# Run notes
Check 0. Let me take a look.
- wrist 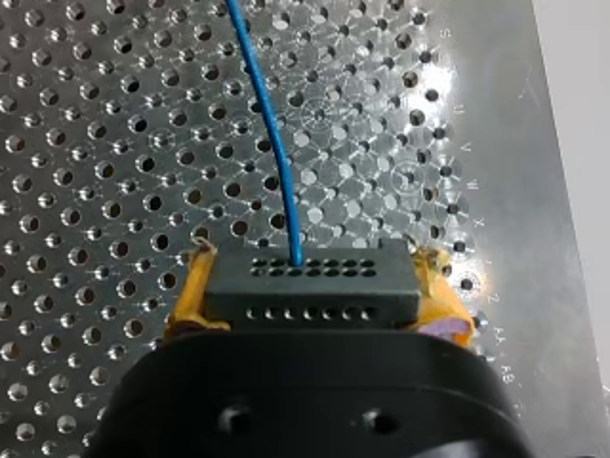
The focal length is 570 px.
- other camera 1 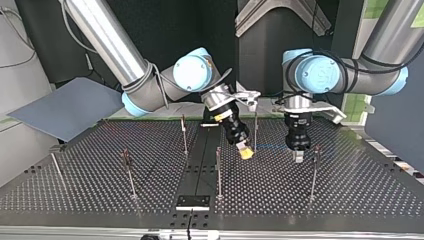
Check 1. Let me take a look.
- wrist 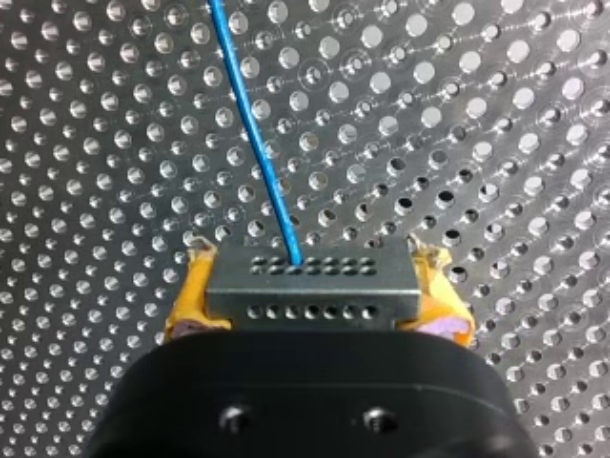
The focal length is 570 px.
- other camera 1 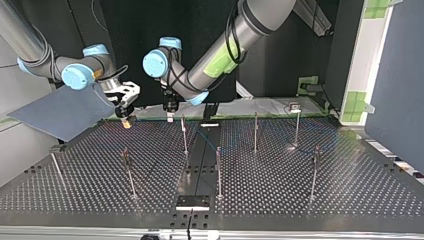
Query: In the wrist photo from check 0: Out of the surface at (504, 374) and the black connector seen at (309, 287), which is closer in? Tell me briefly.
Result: Closer: the black connector seen at (309, 287)
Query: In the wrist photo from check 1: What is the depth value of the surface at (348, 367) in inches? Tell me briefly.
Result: Close to 3.2 inches.
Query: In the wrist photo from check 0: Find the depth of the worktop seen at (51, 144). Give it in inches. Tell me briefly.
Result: 11.3 inches from the camera.
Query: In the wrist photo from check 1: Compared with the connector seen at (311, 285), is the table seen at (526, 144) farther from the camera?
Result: yes
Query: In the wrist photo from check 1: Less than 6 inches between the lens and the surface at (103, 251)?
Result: no
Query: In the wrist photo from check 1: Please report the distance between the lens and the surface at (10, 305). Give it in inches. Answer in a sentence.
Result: The camera is 14.6 inches from the surface at (10, 305).
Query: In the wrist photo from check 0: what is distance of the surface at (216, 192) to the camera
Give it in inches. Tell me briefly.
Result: 11.4 inches.
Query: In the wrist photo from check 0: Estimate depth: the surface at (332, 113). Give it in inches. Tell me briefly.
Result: Roughly 11.6 inches from the viewpoint.
